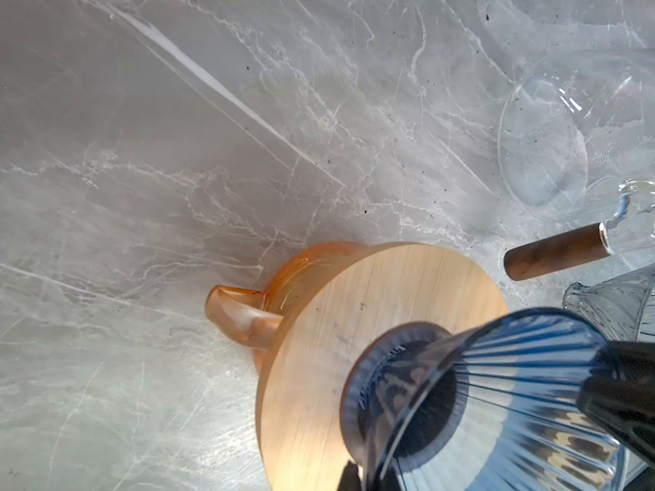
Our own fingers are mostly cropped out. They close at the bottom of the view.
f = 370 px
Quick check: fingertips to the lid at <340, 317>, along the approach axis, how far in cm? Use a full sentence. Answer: In the gripper's forward direction, the gap from the tips to the lid at <340, 317> measures 5.0 cm.
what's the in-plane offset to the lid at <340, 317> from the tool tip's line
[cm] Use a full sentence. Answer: Depth aside, aligning with the lid at <340, 317> needs a move of 0.9 cm left and 1.6 cm up.
